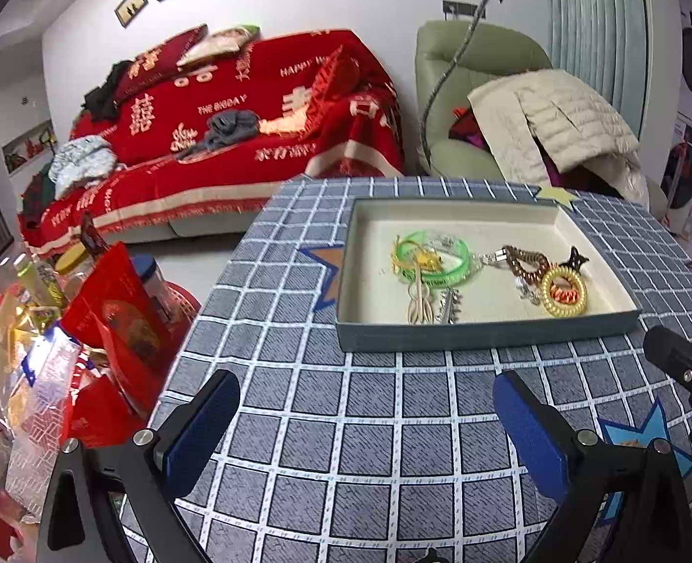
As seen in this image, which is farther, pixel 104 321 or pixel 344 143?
pixel 344 143

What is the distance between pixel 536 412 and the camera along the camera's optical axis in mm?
72

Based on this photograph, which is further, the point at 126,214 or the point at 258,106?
the point at 258,106

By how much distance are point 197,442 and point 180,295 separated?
0.648 meters

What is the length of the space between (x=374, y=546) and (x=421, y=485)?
1.95 inches

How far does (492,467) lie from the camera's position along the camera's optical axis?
153mm

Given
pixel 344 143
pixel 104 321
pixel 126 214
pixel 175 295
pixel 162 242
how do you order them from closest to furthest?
1. pixel 104 321
2. pixel 175 295
3. pixel 344 143
4. pixel 126 214
5. pixel 162 242

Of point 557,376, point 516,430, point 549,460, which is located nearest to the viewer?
point 549,460

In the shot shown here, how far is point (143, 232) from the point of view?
125.7cm

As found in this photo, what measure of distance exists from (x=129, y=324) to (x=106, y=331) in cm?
20.1

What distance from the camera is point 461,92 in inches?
39.98

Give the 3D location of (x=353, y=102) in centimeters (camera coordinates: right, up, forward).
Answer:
(1.5, 56.4, 84.5)

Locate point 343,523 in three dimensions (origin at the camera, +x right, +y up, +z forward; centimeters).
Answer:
(-0.4, -14.3, 13.9)

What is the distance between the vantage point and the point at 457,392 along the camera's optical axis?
0.657 ft

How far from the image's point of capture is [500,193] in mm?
437

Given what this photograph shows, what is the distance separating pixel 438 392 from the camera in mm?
203

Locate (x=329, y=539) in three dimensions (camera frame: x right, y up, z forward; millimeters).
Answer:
(-13, -151, 131)

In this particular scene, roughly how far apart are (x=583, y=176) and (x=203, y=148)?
4.764 ft

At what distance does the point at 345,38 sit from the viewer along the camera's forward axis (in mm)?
1210

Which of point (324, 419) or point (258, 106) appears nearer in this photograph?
point (324, 419)

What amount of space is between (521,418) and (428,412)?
0.124 metres

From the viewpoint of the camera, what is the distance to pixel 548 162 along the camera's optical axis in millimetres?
587

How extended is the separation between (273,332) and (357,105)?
2.734 feet
